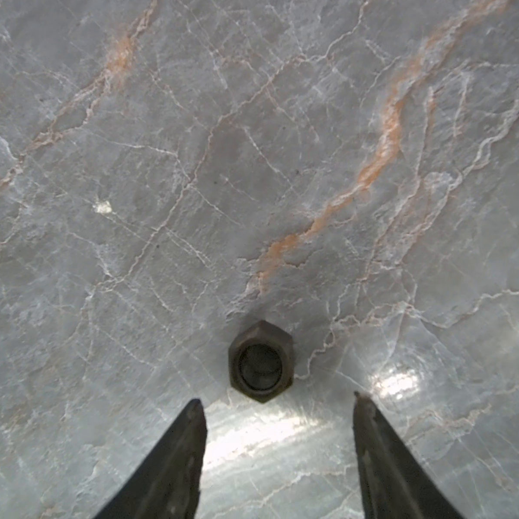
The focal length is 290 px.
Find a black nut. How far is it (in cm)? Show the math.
Location: (263, 344)
Edge pixels: (228, 363), (293, 360)
Size in the image = √((293 - 228)² + (363 - 360)²) = 65 px
Actual size ≈ 2.4 cm
Distance = focal length · actual size / size in the image = 290 · 2.4 / 65 = 10.7 cm
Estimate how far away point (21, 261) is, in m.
0.127
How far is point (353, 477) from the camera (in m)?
0.118
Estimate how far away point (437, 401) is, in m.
0.115
